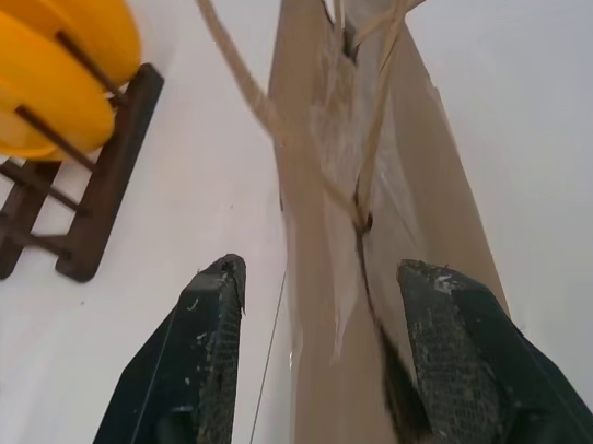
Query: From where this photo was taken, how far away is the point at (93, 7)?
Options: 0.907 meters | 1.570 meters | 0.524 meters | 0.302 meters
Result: 0.302 meters
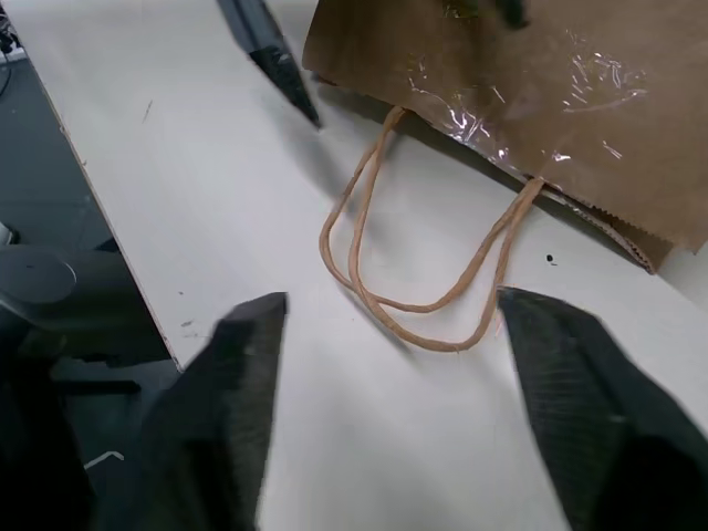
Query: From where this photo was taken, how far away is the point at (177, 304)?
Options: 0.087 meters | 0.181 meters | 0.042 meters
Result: 0.181 meters
